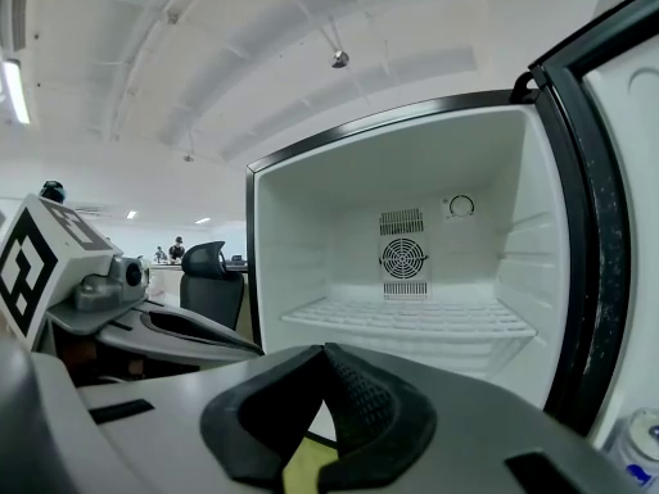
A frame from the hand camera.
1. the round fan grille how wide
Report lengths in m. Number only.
0.083
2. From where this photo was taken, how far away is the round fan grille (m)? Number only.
0.375
